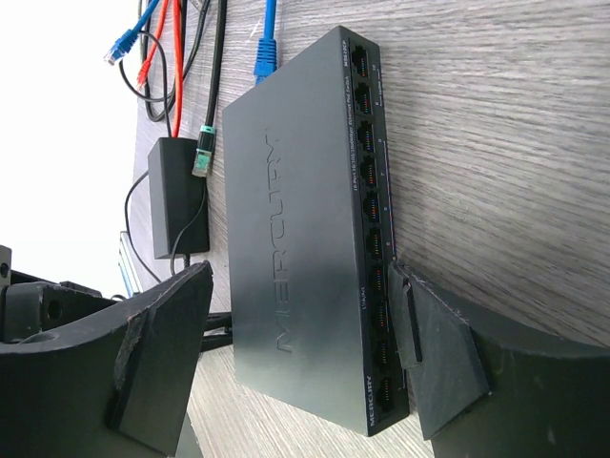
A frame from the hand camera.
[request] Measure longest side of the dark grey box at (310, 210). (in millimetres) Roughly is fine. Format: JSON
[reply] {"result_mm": 153}
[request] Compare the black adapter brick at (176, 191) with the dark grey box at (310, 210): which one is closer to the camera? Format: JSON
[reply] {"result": "dark grey box"}
